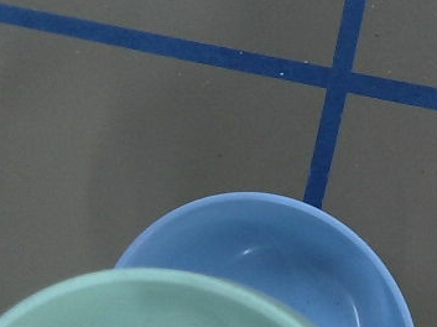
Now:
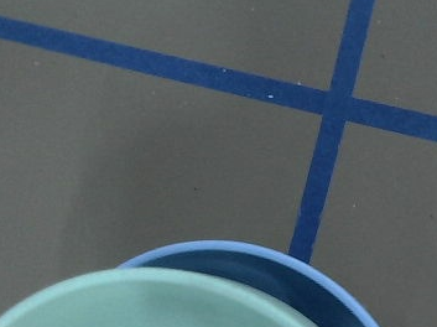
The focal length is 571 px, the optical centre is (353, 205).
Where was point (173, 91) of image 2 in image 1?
[197, 72]
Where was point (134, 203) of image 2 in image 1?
[166, 171]
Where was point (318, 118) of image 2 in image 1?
[323, 91]
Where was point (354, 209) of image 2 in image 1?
[356, 169]
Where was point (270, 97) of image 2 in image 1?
[281, 74]
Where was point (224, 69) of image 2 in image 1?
[240, 52]
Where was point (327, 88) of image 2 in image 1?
[330, 65]
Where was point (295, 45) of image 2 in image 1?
[301, 28]
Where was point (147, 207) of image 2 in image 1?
[178, 173]
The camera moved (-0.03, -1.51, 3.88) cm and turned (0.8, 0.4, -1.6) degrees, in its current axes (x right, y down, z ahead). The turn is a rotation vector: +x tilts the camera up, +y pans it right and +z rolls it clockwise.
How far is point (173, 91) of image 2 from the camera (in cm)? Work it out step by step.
In image 1: (197, 72)
Lens distortion: small
Corrected for the turn = (197, 72) rotated by (-0.8, -0.4, 1.6) degrees = (197, 76)
Parallax in x = 197 - 173 = 24 px
Pixels from centre = 197 - 353 = -156 px
Depth = (focal length * move right - pixels from centre * move ahead) / parallax = (571 * (-0.03) - (-156) * 3.88) / 24 = (-17.13 - (-605.28)) / 24 = 588.15 / 24 = 24.5 cm
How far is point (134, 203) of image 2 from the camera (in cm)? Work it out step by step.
In image 1: (166, 171)
Lens distortion: small
Corrected for the turn = (166, 171) rotated by (-0.8, -0.4, 1.6) degrees = (163, 174)
Parallax in x = 163 - 134 = 29 px
Pixels from centre = 163 - 353 = -190 px
Depth = (focal length * move right - pixels from centre * move ahead) / parallax = (571 * (-0.03) - (-190) * 3.88) / 29 = (-17.13 - (-737.2)) / 29 = 720.07 / 29 = 24.8 cm
